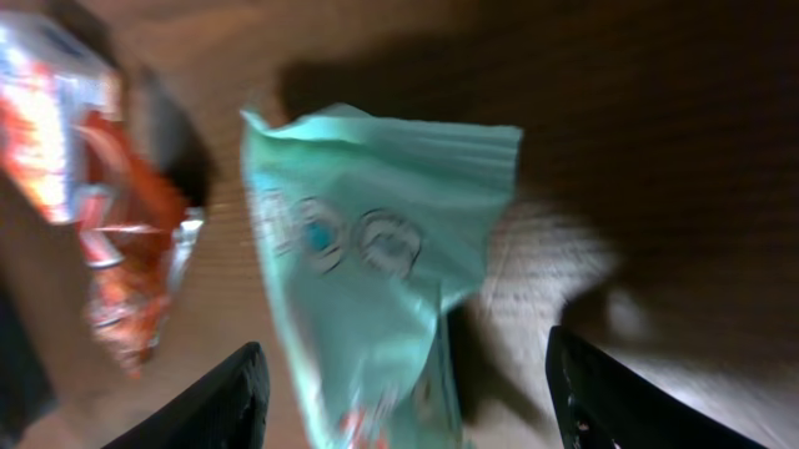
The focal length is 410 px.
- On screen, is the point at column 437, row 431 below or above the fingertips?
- Below
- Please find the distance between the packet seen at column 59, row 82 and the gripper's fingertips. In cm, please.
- About 15.8 centimetres
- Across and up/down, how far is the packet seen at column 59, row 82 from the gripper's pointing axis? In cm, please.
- 12.3 centimetres to the left; 5.7 centimetres up
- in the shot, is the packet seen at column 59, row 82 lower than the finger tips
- No
